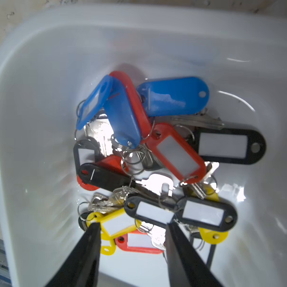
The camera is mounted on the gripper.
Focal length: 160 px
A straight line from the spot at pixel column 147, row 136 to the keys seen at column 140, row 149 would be 1.5 cm long.
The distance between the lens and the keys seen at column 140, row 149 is 11.8 cm.
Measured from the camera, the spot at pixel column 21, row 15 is 11.0 cm away.
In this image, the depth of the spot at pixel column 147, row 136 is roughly 10.6 cm.
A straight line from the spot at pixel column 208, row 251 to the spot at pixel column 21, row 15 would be 23.6 cm long.
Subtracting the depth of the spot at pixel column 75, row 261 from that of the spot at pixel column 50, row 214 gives 5.5 cm.
